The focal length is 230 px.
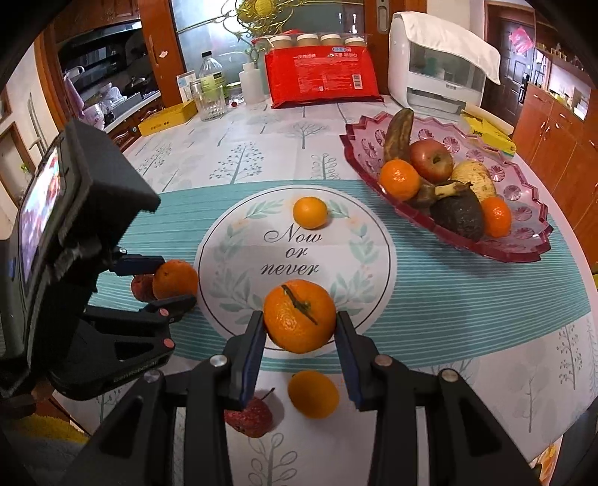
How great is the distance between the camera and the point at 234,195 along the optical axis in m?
0.28

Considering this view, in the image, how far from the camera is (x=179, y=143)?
42.6 cm

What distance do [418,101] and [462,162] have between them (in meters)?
0.37

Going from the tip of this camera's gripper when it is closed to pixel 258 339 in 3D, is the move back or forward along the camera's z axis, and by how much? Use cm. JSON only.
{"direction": "back", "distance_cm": 3.5}

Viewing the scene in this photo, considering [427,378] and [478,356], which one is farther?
[478,356]

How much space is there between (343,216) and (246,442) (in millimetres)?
236

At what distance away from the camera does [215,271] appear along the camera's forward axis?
8.51 inches

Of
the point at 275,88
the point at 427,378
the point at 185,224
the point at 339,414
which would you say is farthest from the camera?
the point at 275,88

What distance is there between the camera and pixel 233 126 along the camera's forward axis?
0.44 meters

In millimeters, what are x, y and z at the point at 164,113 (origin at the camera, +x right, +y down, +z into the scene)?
(-416, -443, 507)

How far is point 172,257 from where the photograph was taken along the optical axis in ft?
0.76

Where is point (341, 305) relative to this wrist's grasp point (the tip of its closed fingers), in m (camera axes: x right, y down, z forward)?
(0.034, 0.004, 0.058)

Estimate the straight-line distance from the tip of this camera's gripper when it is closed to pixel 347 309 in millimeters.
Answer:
68

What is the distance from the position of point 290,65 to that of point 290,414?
0.62m

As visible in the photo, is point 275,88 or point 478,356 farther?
point 275,88

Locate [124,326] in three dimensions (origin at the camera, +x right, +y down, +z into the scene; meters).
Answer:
(-0.105, 0.041, 0.102)

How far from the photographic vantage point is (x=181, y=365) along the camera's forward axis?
0.16m

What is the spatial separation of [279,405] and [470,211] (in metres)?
0.23

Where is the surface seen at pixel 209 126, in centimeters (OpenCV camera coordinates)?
(-21.8, -31.5, 45.8)

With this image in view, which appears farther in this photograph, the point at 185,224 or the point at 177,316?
the point at 185,224

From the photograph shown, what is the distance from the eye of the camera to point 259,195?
0.910 feet

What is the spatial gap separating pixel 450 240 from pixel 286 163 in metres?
0.26

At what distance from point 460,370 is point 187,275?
251 millimetres

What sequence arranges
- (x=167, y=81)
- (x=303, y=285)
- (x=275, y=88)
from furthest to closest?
(x=167, y=81), (x=275, y=88), (x=303, y=285)

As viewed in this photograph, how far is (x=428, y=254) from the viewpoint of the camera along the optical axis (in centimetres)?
20.9

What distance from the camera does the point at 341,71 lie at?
42.0 cm

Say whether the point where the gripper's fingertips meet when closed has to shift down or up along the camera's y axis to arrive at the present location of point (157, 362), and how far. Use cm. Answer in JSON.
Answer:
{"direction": "down", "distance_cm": 2.5}
